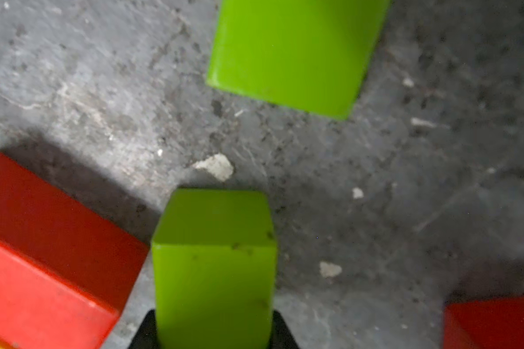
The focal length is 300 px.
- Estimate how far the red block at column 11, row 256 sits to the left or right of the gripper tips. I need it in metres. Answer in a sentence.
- The side-to-side move that centers the gripper on the red block at column 11, row 256 is 0.053 metres left.
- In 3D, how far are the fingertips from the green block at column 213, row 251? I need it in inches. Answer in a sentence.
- The green block at column 213, row 251 lies roughly 1.5 inches from the fingertips.
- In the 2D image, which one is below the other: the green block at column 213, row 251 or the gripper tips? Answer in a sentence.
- The gripper tips appear below the green block at column 213, row 251 in the 2D image.
